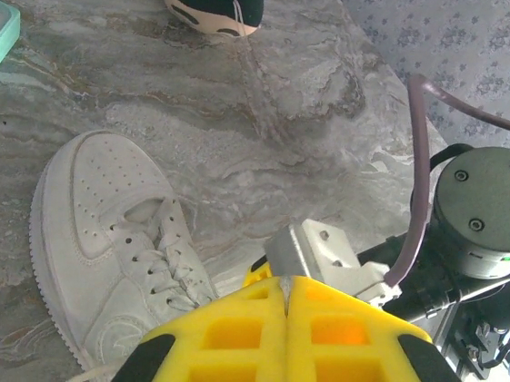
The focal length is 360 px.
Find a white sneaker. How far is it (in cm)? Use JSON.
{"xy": [119, 270], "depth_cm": 22.1}
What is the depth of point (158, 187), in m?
0.25
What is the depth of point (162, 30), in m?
0.41
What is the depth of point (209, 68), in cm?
42.7
